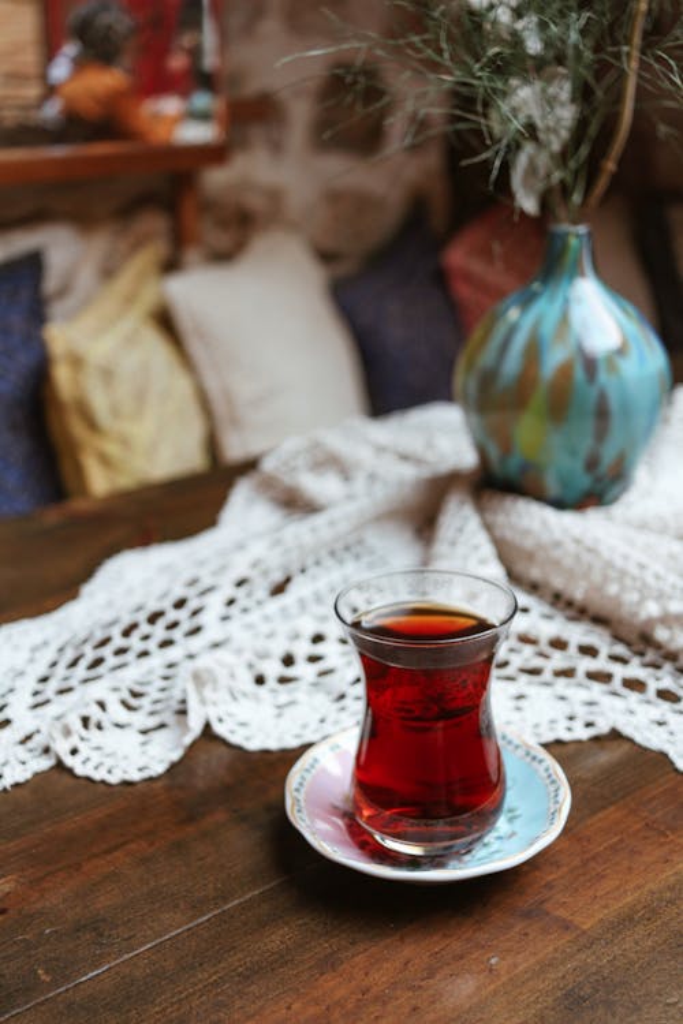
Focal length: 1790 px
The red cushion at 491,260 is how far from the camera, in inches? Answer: Estimated at 109.2 in.
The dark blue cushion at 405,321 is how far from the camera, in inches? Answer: Estimated at 107.6 in.
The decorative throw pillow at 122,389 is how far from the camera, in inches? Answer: Estimated at 93.4 in.
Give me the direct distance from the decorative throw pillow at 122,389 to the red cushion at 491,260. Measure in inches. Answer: approx 27.4 in
